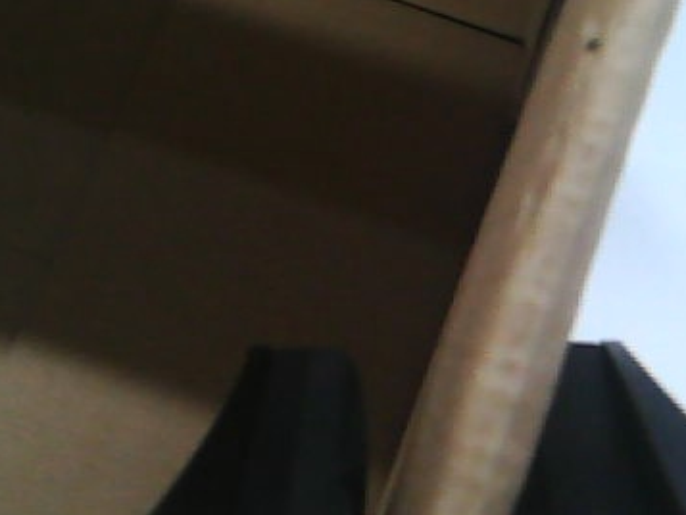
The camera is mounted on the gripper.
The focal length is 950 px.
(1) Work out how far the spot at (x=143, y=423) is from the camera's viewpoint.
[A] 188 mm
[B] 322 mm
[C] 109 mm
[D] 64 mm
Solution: B
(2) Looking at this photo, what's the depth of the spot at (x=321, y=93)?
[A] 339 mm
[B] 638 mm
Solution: A
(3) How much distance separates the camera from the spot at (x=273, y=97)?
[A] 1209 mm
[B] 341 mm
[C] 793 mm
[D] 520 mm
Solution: B
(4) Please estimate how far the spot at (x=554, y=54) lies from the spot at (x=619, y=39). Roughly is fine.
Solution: 8 mm
